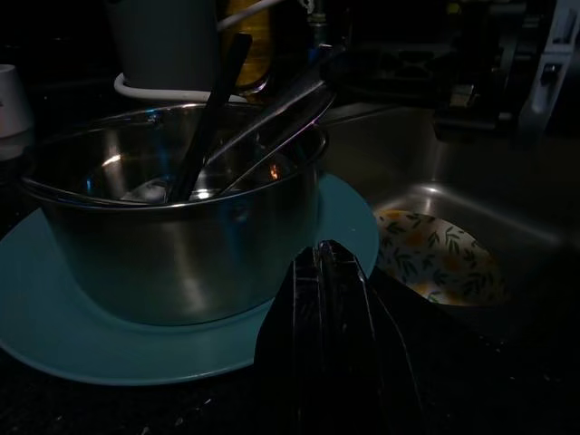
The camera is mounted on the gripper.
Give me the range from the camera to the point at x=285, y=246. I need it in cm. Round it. I'd say 19 cm.
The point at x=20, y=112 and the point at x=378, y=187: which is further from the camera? The point at x=378, y=187 is the more distant one.
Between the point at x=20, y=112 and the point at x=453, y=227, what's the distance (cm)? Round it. Just about 51 cm.
